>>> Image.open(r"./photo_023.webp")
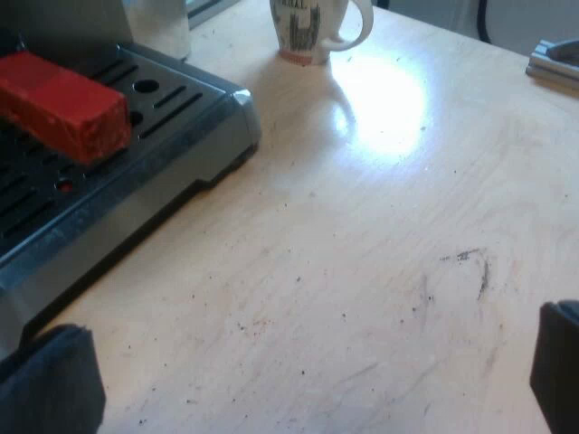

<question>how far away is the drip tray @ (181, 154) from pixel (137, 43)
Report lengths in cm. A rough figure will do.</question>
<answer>18 cm</answer>
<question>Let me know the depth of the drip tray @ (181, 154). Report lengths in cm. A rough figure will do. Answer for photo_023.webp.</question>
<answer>38 cm</answer>
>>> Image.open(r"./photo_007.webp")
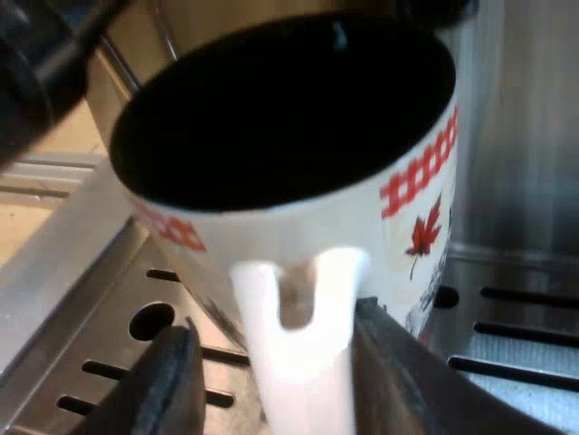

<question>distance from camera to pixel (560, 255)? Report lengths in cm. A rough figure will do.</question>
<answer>22 cm</answer>
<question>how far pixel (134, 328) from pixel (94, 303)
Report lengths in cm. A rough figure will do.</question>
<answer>3 cm</answer>
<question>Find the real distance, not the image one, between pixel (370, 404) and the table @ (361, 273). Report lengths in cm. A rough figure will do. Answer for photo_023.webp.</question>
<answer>10 cm</answer>
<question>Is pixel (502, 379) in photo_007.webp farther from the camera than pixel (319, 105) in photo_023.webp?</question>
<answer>No</answer>
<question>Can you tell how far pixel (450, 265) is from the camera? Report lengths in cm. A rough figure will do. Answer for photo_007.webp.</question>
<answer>23 cm</answer>
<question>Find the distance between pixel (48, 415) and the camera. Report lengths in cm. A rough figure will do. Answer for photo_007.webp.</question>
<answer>21 cm</answer>
